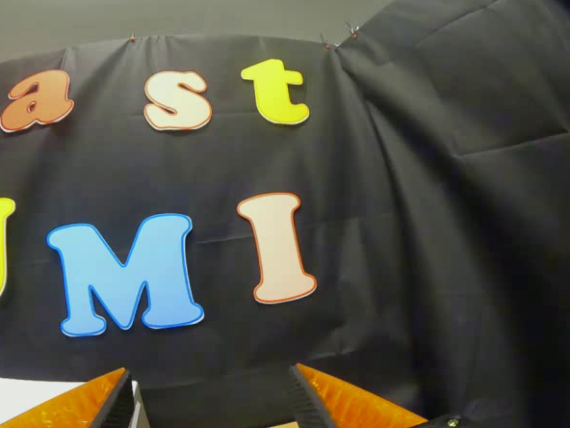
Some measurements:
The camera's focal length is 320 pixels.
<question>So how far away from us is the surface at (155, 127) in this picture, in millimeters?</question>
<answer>Approx. 721 mm.</answer>
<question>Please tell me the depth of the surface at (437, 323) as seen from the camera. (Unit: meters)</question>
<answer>Approx. 0.705 m.</answer>
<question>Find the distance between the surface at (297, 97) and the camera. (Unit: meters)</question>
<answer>Approx. 0.919 m.</answer>
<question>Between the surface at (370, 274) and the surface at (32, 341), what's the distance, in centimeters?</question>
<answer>Approx. 89.2 cm.</answer>
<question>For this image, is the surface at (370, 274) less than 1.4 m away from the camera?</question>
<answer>Yep.</answer>
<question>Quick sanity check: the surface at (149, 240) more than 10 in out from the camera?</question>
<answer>Yep.</answer>
